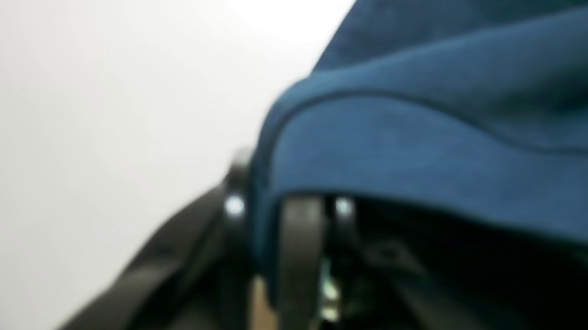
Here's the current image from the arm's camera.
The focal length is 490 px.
depth at pixel (218, 54): 15.8 centimeters
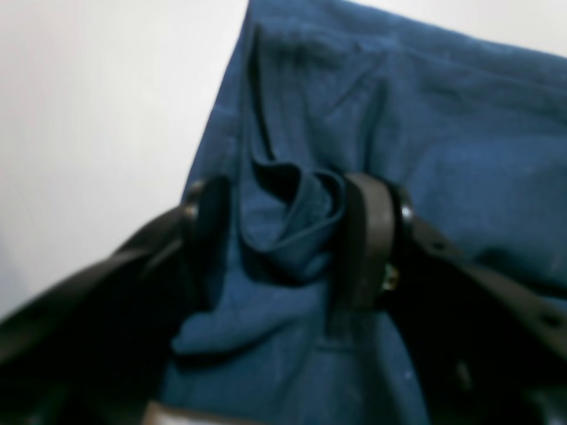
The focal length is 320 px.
depth at pixel (426, 166): 12.0 centimeters
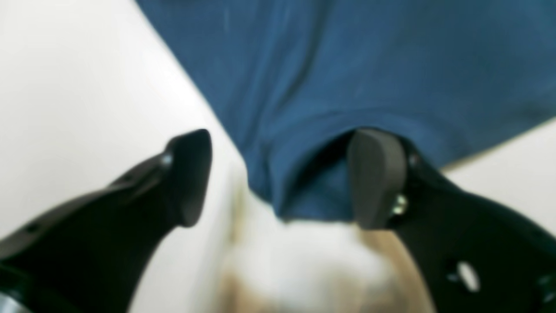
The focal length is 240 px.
depth at pixel (53, 175): 16.7 centimeters
